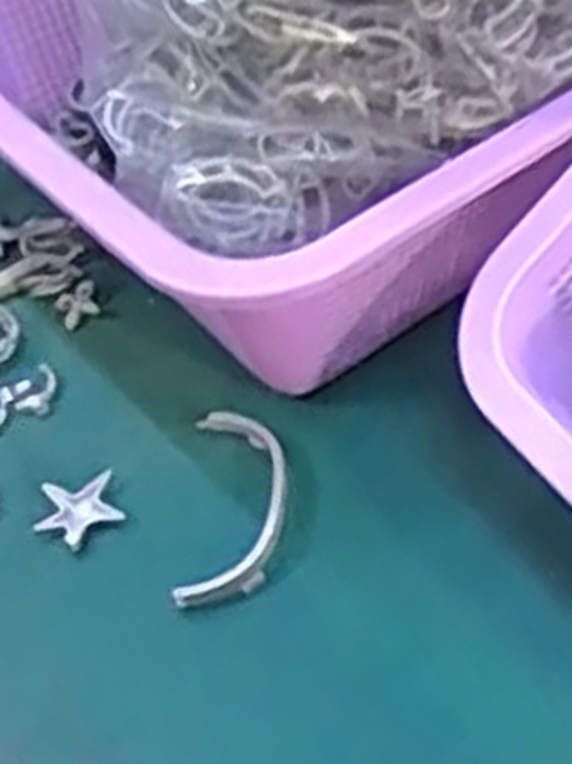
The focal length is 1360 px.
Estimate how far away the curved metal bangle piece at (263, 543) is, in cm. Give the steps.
Edge pixels: (237, 412), (209, 608)
True size ≈ 5.6 cm
Apparent size = √((237 − 209)² + (608 − 412)²) = 198 px
Depth = focal length × true size / apparent size = 1360 × 5.6 / 198 = 38.5 cm
